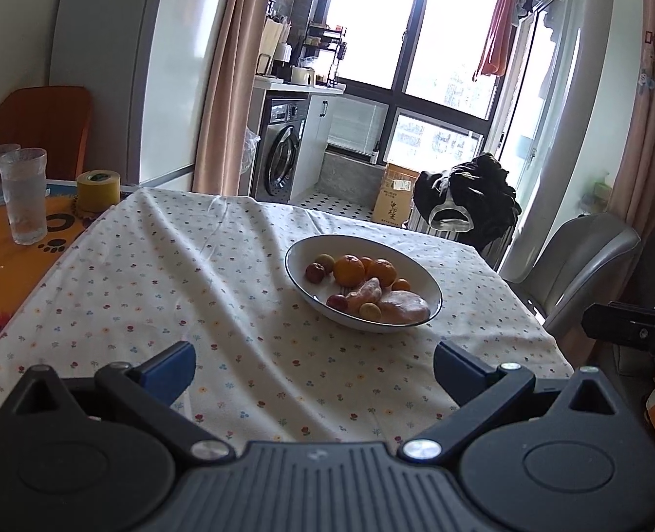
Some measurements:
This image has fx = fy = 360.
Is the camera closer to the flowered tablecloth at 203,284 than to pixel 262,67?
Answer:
yes
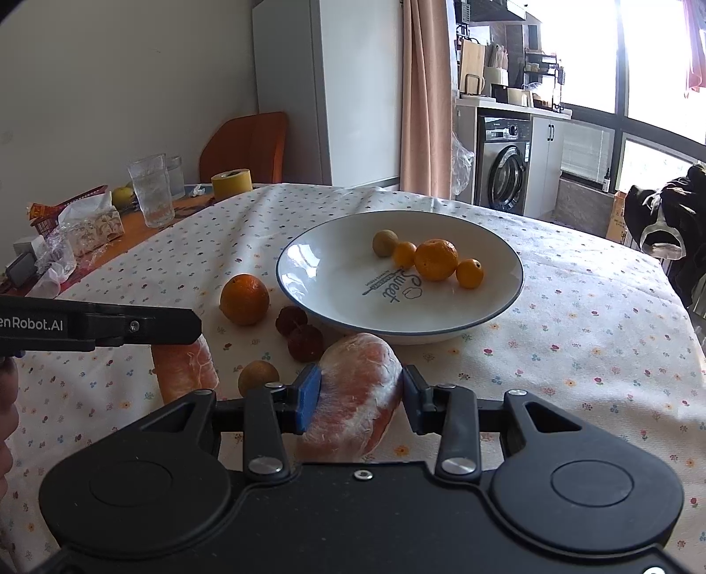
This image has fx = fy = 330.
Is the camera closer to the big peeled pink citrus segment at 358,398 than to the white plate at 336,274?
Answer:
yes
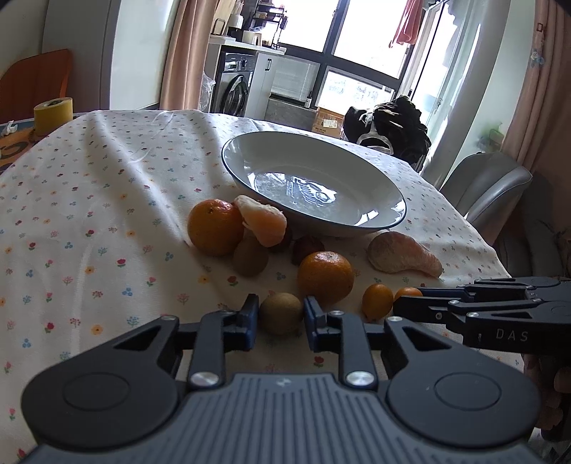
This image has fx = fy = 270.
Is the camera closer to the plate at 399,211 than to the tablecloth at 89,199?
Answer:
no
